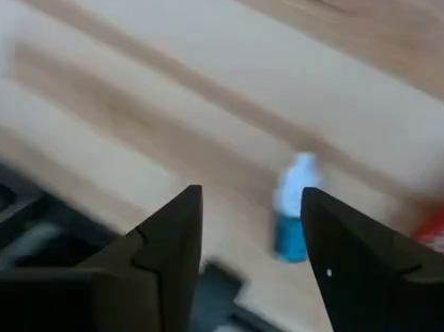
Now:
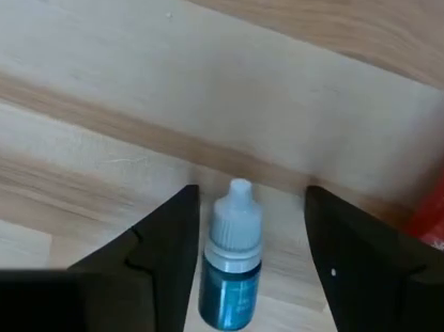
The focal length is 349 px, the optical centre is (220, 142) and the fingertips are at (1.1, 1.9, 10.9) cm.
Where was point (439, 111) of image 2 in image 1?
out of view
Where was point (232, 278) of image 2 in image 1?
[295, 221]
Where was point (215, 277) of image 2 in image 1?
[283, 220]
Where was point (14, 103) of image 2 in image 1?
[186, 86]
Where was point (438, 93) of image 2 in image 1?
out of view
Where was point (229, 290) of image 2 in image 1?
[295, 230]
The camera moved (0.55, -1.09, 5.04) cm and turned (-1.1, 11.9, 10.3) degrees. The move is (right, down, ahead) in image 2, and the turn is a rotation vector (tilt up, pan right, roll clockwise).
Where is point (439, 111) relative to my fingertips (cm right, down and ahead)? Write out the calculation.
In image 1: out of view, so can't triangulate
Depth by eye ~ 9.1 cm
Right of the camera = (x - centre x) * depth / focal length = (439 - 220) * 9.1 / 349 = 5.7 cm
Down from the camera = (y - centre y) * depth / focal length = (111 - 142) * 9.1 / 349 = -0.8 cm
Offset = (right, down, depth) - fingertips = (5.7, -0.8, 9.1) - (1.1, 1.9, 10.9) = (4.6, -2.7, -1.8) cm
Is that point where the fingertips would close? no
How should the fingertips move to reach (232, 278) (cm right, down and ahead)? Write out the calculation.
In image 1: (295, 221)
Lens distortion: small
Without the rotation = (295, 221) rotated by (1.1, -11.9, -10.3) degrees = (233, 204)
Parallax in y = 204 - 278 = -74 px
Pixels from centre = 204 - 142 = 62 px
Depth = (focal length * move down - pixels from centre * move ahead) / parallax = (349 * (-1.09) - 62 * 5.04) / (-74) = (-380.41 - 312.48) / (-74) = -692.89 / (-74) = 9.4 cm
Right of the camera = (x - centre x) * depth / focal length = (232 - 220) * 9.4 / 349 = 0.3 cm
Down from the camera = (y - centre y) * depth / focal length = (278 - 142) * 9.4 / 349 = 3.7 cm
Offset = (right, down, depth) - fingertips = (0.3, 3.7, 9.4) - (1.1, 1.9, 10.9) = (-0.8, 1.8, -1.5) cm
Is that point where the fingertips would close? maybe
